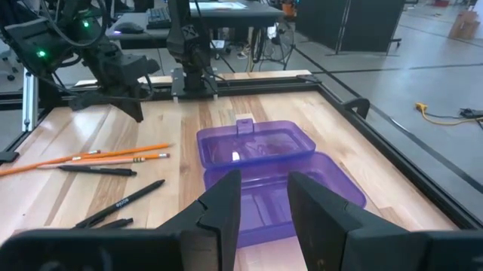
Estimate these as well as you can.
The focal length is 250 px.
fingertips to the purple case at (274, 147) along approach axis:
36.5 centimetres
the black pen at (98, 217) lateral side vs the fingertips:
left
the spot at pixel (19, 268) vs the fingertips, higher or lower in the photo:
lower
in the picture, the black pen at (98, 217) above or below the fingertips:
below
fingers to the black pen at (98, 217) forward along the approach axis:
19.1 centimetres
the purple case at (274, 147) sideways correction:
5.1 centimetres right
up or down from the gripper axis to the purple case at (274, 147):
down
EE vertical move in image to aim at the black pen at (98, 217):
down
